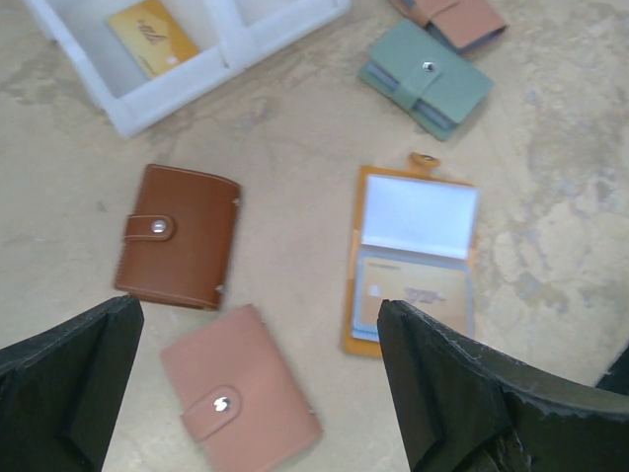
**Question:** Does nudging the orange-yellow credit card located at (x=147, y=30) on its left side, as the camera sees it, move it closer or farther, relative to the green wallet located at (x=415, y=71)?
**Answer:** Closer.

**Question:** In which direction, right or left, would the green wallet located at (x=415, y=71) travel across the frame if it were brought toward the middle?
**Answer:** Left.

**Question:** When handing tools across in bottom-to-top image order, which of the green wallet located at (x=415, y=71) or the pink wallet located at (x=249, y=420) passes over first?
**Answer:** The pink wallet.

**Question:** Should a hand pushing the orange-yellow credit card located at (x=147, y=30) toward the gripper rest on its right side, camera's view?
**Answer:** No.

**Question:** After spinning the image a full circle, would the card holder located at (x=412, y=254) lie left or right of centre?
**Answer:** Right.

